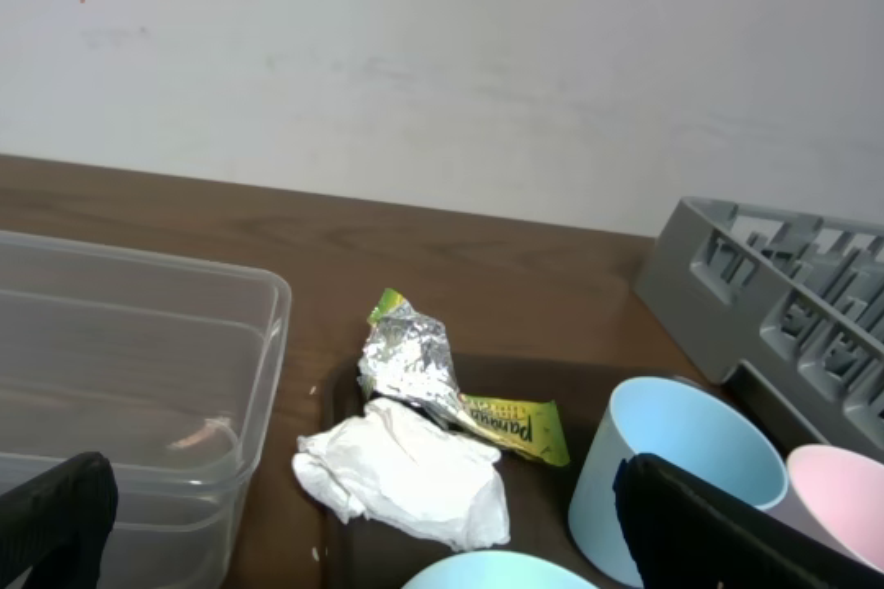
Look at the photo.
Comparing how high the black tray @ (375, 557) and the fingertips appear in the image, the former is lower.
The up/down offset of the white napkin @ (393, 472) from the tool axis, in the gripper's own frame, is 131 mm down.
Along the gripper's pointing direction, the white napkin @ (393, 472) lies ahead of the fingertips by 136 mm.
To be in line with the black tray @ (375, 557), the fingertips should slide 3 mm to the right.
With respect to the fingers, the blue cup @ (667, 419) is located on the right.
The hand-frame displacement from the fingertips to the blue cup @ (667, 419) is 154 mm to the right, 106 mm down and 146 mm forward.
